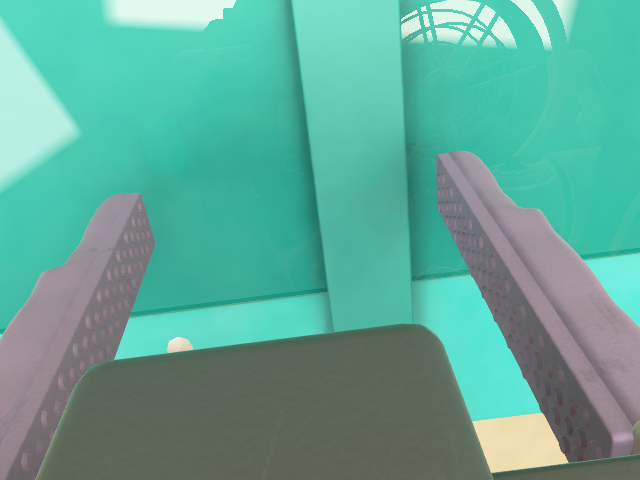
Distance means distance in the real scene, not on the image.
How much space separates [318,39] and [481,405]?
0.17 metres

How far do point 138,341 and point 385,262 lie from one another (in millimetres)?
98

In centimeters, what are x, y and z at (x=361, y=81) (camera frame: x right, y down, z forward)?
(1.2, -4.6, 17.5)

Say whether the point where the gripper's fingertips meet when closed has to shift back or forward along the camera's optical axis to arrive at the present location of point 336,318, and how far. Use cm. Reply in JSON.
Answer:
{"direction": "forward", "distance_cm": 4.9}

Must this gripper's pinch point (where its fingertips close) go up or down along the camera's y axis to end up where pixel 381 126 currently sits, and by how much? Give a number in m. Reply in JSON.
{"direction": "up", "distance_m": 0.023}

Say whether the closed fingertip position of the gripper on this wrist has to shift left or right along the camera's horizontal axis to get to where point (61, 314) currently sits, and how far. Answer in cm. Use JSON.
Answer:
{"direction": "left", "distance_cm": 4.2}

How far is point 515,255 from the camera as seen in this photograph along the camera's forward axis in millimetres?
116

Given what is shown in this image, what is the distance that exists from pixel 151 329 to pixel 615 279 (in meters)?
0.17

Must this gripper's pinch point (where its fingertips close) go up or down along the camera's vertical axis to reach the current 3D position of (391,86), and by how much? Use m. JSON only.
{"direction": "up", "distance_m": 0.034}

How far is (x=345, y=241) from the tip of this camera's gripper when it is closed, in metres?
0.04

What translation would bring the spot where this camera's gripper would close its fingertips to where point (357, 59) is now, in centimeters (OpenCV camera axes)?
(1.9, -4.0, 0.3)

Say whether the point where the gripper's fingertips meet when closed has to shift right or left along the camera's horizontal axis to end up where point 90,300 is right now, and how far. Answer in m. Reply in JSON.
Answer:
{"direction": "left", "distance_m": 0.038}

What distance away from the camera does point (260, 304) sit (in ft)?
0.72

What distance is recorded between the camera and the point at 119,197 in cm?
16.0

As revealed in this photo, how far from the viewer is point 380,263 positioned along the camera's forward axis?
0.21 metres

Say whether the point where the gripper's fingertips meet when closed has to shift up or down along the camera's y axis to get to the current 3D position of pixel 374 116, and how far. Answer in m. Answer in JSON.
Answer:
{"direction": "up", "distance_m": 0.026}

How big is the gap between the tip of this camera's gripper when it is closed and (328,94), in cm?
3.4

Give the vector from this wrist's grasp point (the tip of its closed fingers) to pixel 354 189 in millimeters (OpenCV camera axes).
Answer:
(19, -5, 24)

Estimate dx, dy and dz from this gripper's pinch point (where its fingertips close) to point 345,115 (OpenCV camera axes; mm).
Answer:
(15, -26, 11)

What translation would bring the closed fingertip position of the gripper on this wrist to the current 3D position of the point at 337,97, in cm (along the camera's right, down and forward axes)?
(1.3, -3.1, 0.9)
